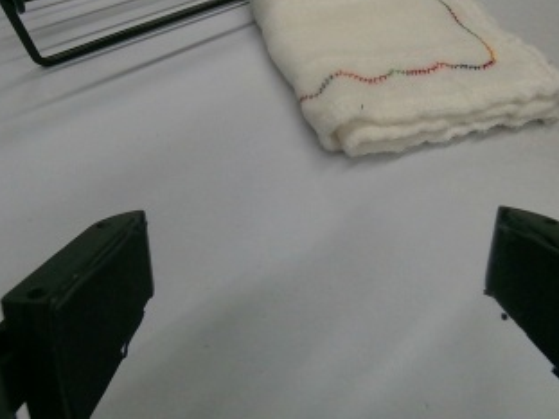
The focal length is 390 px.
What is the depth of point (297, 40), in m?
0.19
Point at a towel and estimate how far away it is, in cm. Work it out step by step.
Pixel: (408, 74)
Opposite edges: (281, 71), (558, 71)
Apparent size = 558 - 281 = 277 px
True size ≈ 13.8 cm
Depth = focal length * true size / apparent size = 390 * 13.8 / 277 = 19.4 cm
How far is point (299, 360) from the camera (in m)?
0.12
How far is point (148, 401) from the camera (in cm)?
11.3
